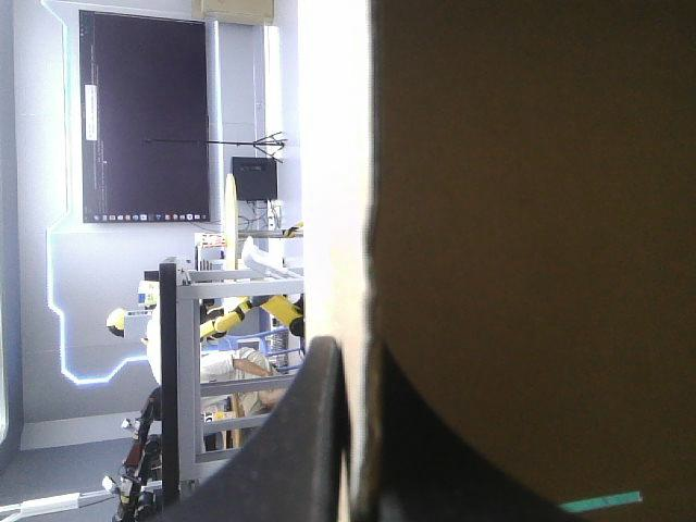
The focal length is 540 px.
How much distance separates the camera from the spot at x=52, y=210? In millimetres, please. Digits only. 4907
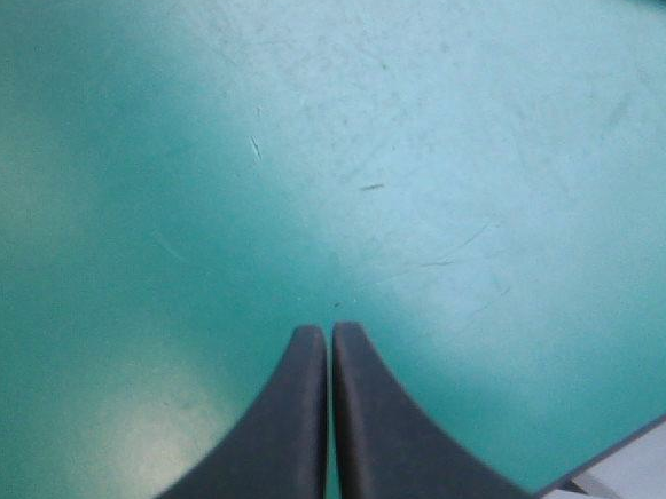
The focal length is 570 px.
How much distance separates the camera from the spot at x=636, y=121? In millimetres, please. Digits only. 238
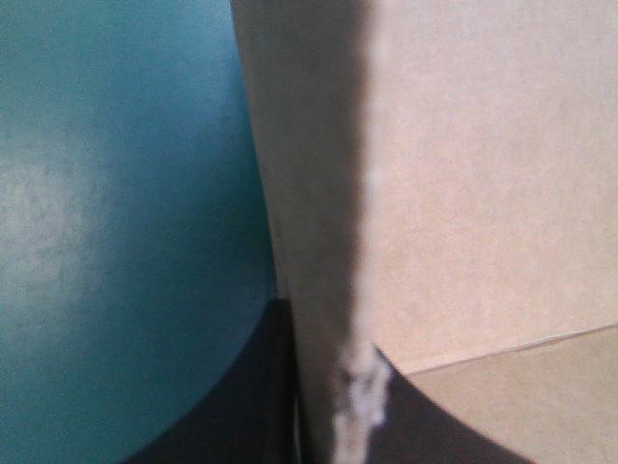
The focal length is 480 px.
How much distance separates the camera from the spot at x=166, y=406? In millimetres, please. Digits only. 238
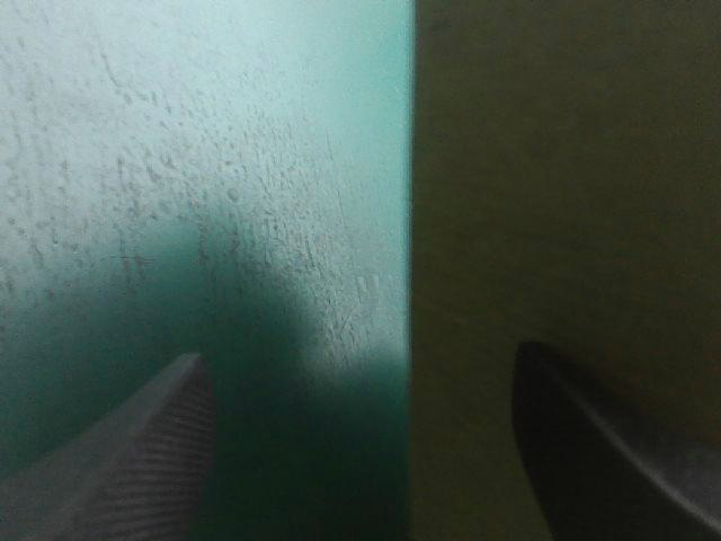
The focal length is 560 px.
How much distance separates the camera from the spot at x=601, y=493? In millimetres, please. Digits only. 82
